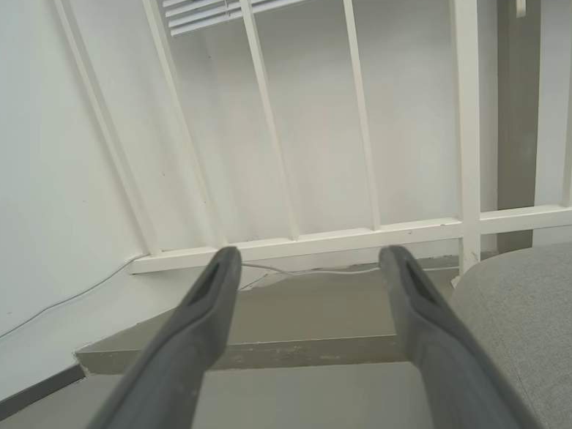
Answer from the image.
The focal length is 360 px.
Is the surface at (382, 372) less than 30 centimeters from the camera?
Nope.
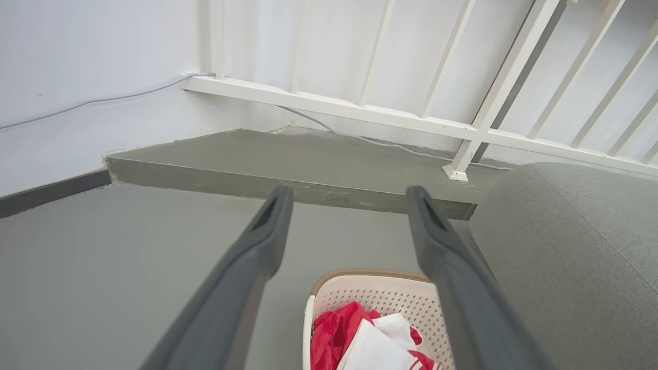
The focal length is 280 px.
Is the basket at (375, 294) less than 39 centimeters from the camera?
Nope.
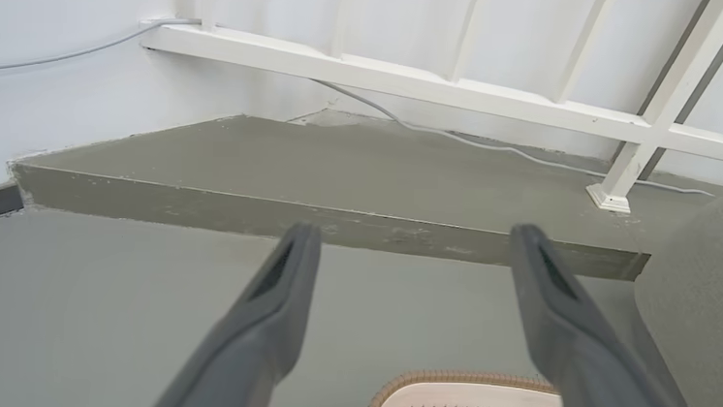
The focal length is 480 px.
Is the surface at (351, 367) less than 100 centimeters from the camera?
Yep.
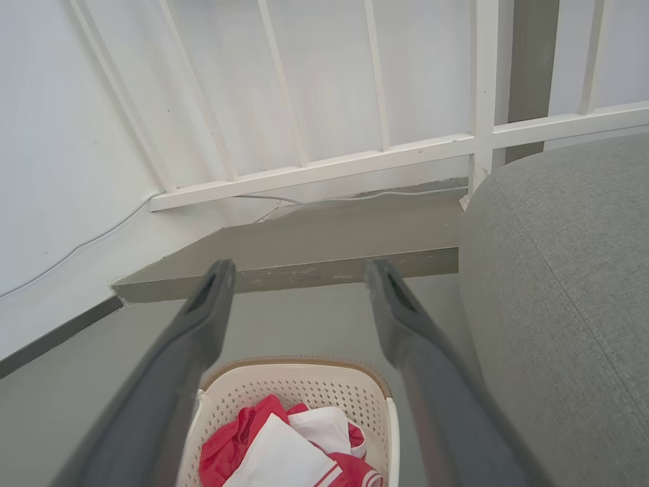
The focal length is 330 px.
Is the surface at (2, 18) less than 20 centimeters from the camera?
Nope.
